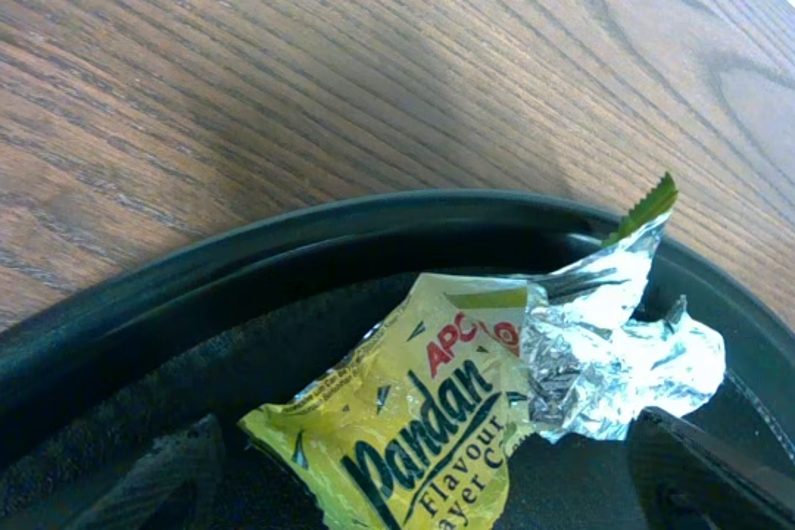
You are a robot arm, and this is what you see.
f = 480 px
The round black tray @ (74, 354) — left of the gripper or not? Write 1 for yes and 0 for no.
1
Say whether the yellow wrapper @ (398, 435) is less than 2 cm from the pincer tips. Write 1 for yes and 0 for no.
1
